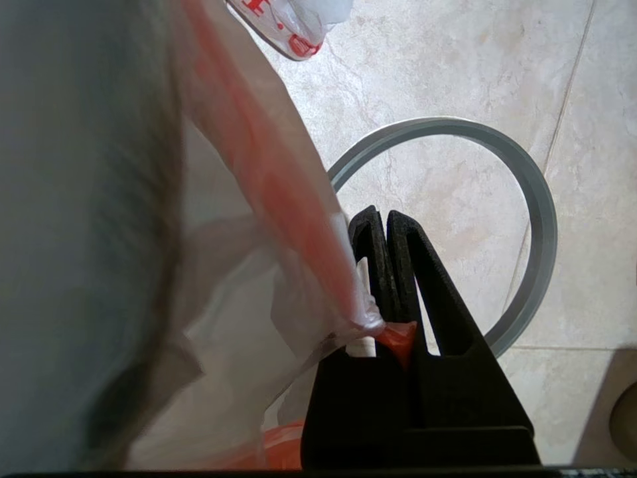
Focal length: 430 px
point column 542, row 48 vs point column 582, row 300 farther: point column 582, row 300
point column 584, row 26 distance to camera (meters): 0.354
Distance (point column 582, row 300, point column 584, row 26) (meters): 0.280
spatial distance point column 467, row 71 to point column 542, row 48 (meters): 0.074
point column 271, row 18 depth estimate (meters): 0.289
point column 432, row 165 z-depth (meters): 0.364
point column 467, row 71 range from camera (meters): 0.345
